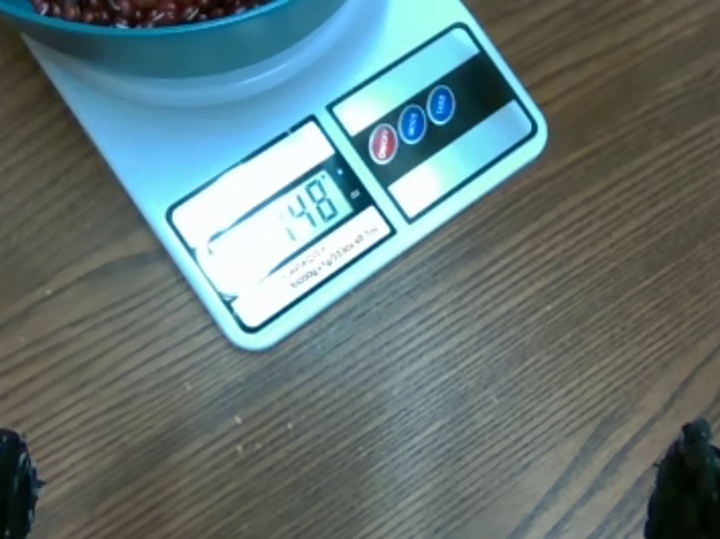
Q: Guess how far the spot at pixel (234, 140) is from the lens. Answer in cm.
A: 24.5 cm
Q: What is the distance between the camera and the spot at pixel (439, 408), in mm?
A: 255 mm
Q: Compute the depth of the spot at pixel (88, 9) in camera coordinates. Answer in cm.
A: 21.9 cm
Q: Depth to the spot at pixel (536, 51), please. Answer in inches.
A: 11.2 in
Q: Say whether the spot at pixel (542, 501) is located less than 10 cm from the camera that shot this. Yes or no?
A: no
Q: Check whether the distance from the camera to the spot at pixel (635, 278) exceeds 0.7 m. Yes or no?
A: no
